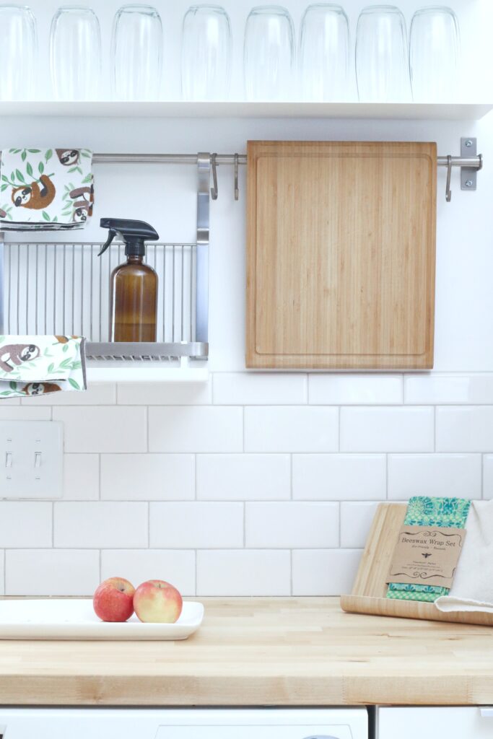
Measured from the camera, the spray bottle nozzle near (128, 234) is 1.80 m away.
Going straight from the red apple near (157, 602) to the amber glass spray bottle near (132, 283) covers 0.48 m.
